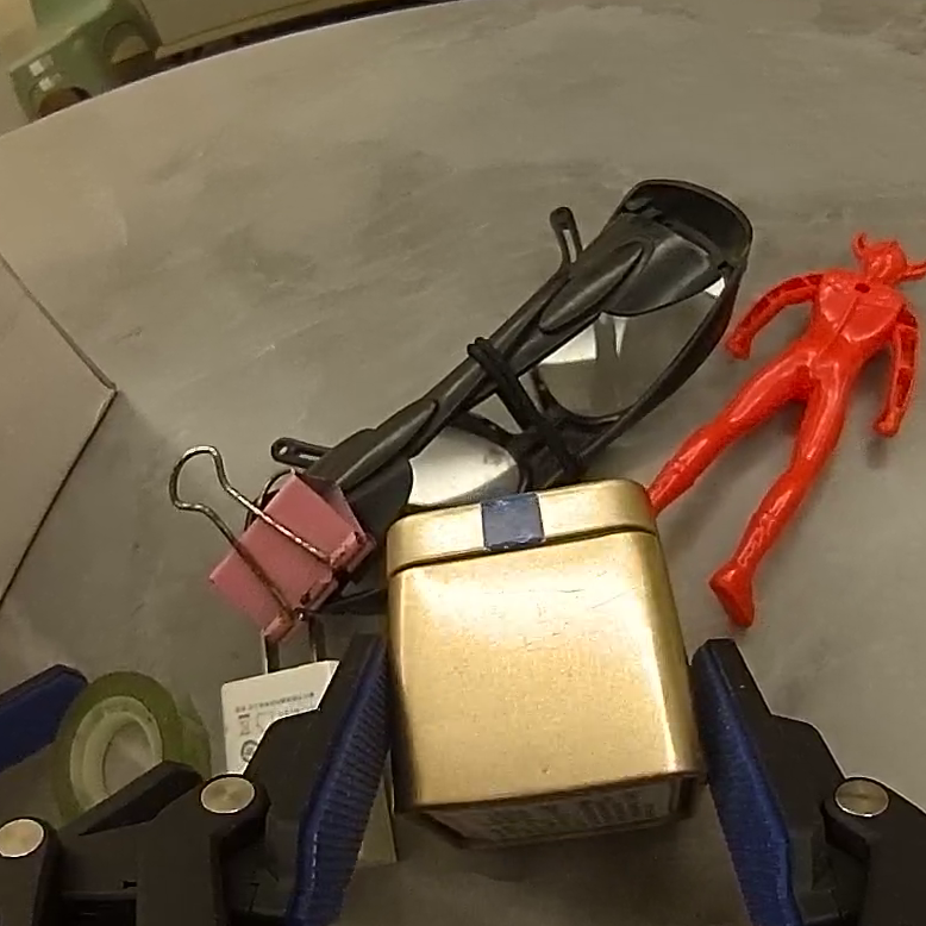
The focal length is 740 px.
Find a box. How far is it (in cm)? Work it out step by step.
Location: (536, 644)
Endpoints: (398, 687), (682, 644)
Size in pixels = sqrt((682 - 398)^2 + (687 - 644)^2) = 287 px
True size: about 4.4 cm
Depth = focal length * true size / size in pixels = 740 * 4.4 / 287 = 11.3 cm
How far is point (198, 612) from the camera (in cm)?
18.1
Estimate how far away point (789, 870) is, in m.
0.069
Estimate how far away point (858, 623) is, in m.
0.146
